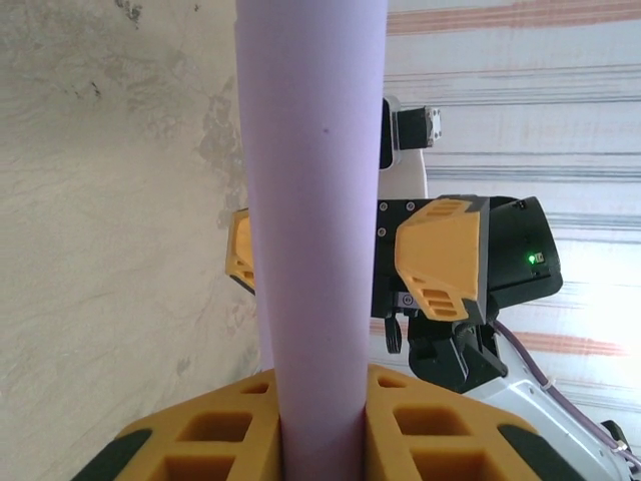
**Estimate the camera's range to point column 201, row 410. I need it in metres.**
0.071 m.

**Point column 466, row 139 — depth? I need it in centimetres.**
60.8 cm.

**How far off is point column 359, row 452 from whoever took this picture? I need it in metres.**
0.072 m.

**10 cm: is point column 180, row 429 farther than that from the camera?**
No.

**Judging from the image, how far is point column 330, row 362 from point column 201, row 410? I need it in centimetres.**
2.7 cm.

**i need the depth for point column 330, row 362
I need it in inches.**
2.5 in.

